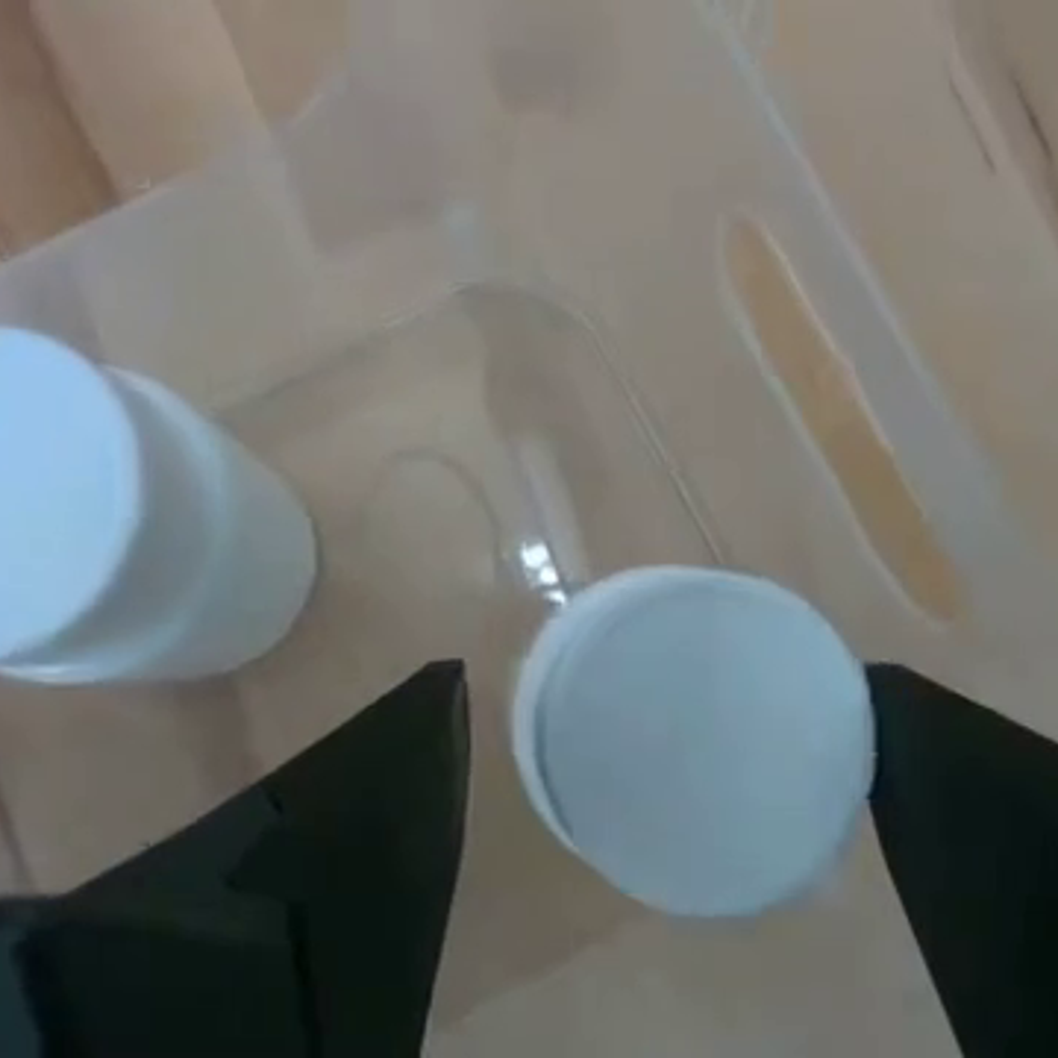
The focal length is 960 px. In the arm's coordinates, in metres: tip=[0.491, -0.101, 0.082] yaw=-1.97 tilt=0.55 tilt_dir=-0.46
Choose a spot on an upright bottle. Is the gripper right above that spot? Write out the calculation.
Upright bottle: at (692, 733)
Going straight down, the gripper lands at: (669, 706)
Offset right in the image ≈ 0.001 m
Offset up in the image ≈ -0.003 m
Image right, in the arm's axes = (cos(yaw), sin(yaw)) = (cos(-1.97), sin(-1.97)) = (-0.389, -0.921)
Image up, in the arm's axes = (-sin(yaw), cos(yaw)) = (0.921, -0.389)
Move = offset right × image right + offset up × image up = 0.001 × (-0.389, -0.921) + (-0.003) × (0.921, -0.389) = (-0.003, 0.000) m
Target = tip + move = (0.491, -0.101) + (-0.003, 0.000) = (0.488, -0.101) m
Length of the move = √((-0.003)² + 0.000²) = 0.003 m
Lined up (within 0.02 m)? 0.003 < 0.02, so yes
